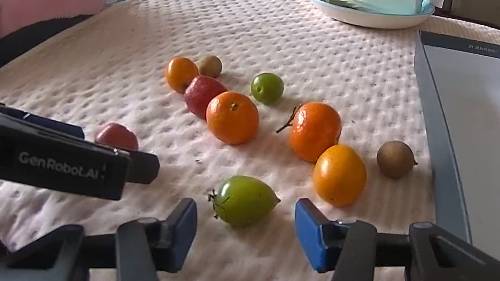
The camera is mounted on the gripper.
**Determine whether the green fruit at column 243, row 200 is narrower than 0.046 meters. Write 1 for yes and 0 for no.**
1

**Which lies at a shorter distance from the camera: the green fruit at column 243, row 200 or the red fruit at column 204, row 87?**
the green fruit

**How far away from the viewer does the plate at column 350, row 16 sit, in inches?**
17.4 inches

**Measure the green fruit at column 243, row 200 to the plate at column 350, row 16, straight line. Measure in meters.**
0.350 meters

